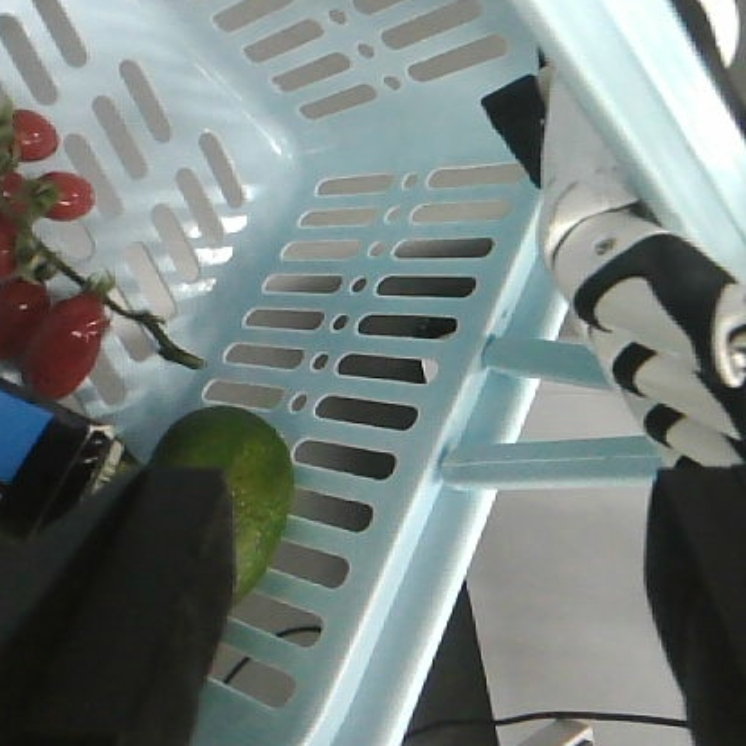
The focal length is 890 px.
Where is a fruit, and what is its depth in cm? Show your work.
Location: (233, 440)
Edges: (192, 413), (275, 544)
Apparent size = sqrt((275 - 192)^2 + (544 - 413)^2) = 155 px
Physical size ≈ 5.9 cm
Depth = focal length * physical size / apparent size = 890 * 5.9 / 155 = 33.9 cm
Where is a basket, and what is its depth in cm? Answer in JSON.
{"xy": [262, 71], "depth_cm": 40.0}
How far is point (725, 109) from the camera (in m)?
0.198
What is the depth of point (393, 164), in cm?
41.0
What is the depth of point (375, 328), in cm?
36.9
